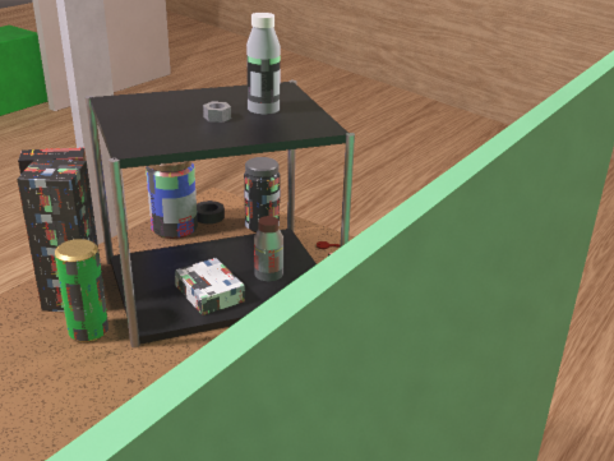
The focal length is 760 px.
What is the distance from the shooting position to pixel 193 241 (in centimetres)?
128.9

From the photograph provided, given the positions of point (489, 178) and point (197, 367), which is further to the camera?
point (489, 178)

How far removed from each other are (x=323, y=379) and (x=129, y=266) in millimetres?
556

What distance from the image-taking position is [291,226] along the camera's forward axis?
1.306 meters

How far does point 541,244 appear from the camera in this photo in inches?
32.99

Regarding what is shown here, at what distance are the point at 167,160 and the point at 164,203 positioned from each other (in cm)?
33.6

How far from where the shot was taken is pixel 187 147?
94.9cm

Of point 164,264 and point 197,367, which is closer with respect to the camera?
point 197,367

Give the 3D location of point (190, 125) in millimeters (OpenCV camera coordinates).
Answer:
(-151, -136, 1013)

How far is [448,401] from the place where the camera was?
2.360 feet

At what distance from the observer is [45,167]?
3.400ft

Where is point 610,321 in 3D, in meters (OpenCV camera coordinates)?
(1.007, 0.300, 2.465)

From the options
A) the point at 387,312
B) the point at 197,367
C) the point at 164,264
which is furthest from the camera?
the point at 164,264

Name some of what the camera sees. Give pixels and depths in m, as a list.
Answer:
- box (55, 219): 1.031 m
- jar (261, 190): 1.276 m
- nut (217, 111): 1.019 m
- bottle (268, 250): 1.138 m

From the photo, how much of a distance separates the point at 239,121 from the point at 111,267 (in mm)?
347

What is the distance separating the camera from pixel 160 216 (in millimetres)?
1275

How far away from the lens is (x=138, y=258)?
3.984ft

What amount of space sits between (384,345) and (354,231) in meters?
2.428
